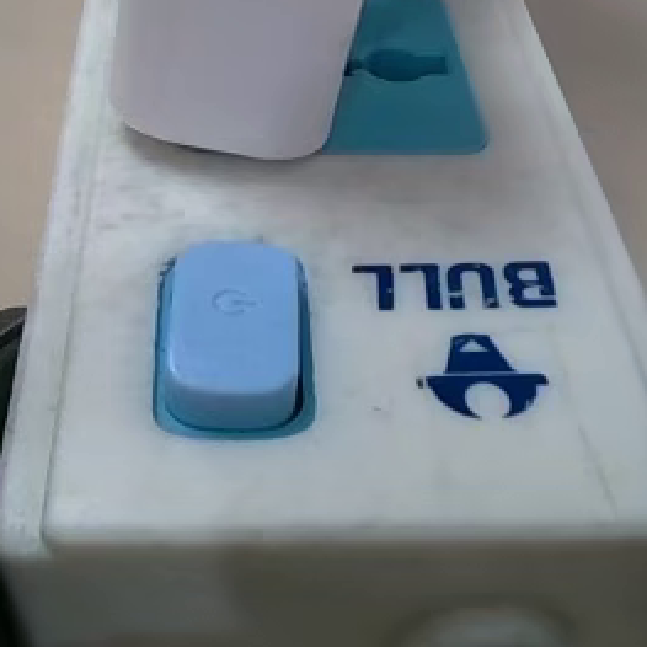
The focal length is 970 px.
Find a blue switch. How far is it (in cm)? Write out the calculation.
Position in the image: (227, 370)
Edge pixels: (161, 337), (301, 337)
Size in pixels = 301 - 161 = 140 px
Physical size ≈ 1.1 cm
Depth = focal length · physical size / size in pixels = 970 · 1.1 / 140 = 7.6 cm
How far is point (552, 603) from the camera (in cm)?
7.2
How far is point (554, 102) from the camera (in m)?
0.102
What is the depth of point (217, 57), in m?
0.088
